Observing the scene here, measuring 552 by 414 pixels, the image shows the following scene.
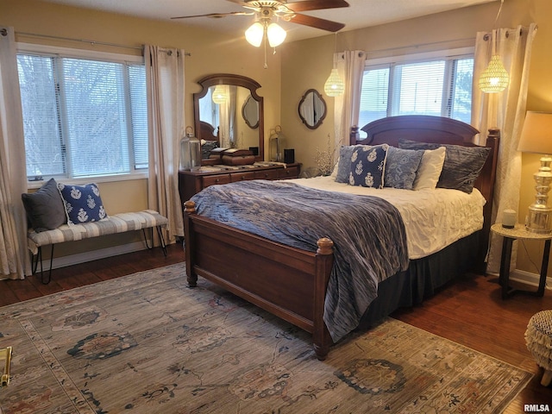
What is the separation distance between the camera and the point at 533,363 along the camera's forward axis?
8.13 feet

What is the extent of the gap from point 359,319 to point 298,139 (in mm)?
3648

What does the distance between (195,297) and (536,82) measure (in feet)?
11.3

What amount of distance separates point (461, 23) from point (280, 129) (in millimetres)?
2753

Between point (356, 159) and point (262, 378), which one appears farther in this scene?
point (356, 159)

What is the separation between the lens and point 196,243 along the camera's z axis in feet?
11.8

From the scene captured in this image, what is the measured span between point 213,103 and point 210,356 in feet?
11.3

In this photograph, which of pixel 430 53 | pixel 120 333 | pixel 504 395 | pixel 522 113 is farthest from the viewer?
pixel 430 53

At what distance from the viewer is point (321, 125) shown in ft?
17.9

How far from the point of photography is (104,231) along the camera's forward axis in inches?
156

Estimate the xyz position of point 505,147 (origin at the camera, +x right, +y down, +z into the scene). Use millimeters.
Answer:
(2085, -544, 3721)

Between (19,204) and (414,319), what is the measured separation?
3583mm

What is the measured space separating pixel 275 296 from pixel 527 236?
2040 millimetres

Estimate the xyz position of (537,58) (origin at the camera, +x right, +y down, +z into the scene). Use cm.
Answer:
(223, -127, 350)

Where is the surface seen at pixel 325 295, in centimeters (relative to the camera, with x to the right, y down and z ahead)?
(30, 53, 246)

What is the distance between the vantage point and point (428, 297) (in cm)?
342

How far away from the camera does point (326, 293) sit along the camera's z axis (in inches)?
97.1

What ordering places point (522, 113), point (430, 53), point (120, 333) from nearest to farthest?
point (120, 333) → point (522, 113) → point (430, 53)

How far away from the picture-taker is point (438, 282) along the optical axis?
11.2 ft

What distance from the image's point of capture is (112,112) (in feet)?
14.4

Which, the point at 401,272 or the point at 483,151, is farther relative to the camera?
the point at 483,151

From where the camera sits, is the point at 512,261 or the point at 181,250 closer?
the point at 512,261

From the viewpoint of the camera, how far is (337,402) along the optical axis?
2.13 m
